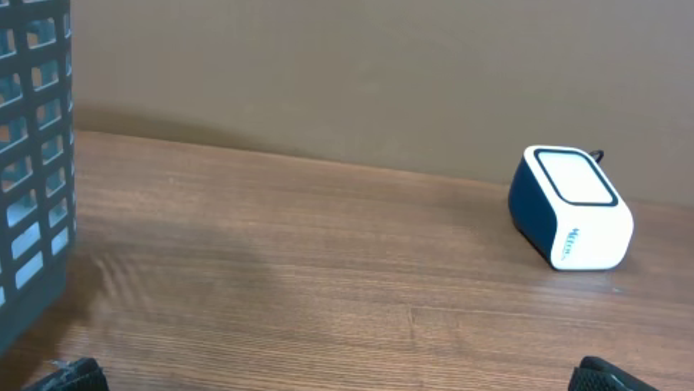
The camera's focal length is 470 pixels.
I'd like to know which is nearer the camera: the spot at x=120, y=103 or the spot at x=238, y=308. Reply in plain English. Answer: It looks like the spot at x=238, y=308 is nearer.
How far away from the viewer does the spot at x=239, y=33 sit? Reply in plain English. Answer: It's about 55.6 centimeters away.
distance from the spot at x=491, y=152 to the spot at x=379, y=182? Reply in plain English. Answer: roughly 16.0 centimeters
